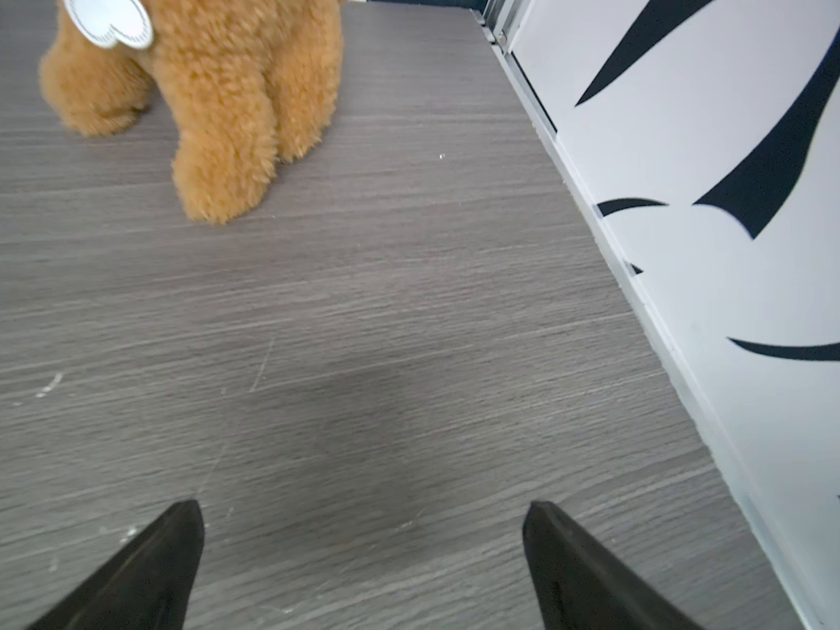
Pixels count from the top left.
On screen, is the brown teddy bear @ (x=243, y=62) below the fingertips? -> No.
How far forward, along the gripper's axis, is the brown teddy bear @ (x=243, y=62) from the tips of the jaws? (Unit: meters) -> About 0.144 metres.
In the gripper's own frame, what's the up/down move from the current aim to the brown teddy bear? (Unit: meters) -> Up 0.115 metres.
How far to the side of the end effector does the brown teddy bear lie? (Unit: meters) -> Left 0.066 metres.
